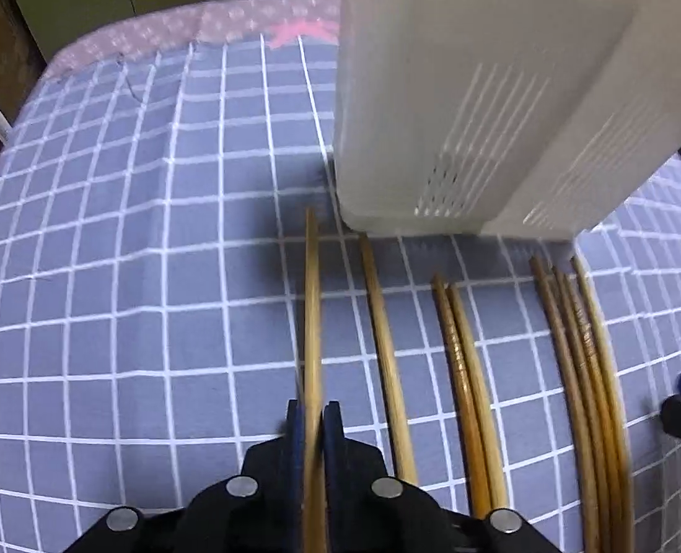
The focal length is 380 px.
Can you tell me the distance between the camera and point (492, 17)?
70 millimetres

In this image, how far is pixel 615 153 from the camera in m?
0.11

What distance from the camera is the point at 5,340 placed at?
0.13 meters

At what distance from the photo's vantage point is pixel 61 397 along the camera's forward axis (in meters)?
0.13

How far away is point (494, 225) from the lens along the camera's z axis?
0.17 meters

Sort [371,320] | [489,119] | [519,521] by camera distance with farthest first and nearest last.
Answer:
[371,320] → [489,119] → [519,521]

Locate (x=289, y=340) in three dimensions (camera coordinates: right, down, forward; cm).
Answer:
(-2.0, 2.5, 14.7)

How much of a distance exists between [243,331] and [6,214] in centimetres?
17.4

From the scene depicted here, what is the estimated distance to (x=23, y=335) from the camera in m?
0.13

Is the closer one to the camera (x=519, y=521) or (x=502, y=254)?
(x=519, y=521)

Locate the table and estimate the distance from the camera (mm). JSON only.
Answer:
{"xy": [98, 317], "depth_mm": 143}

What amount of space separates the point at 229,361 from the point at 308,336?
0.03 m

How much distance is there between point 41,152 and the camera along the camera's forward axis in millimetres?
184

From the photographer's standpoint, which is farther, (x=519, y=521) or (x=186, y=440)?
(x=186, y=440)

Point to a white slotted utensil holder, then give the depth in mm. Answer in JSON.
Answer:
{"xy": [470, 70], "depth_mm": 87}

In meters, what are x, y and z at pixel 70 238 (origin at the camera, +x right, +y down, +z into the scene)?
(-0.136, -0.024, 0.158)

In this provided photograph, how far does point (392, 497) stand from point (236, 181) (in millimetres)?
155

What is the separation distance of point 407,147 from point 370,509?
104mm

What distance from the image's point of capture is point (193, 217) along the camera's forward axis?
16.8 cm

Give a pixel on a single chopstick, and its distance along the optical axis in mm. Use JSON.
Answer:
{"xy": [386, 348], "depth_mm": 147}
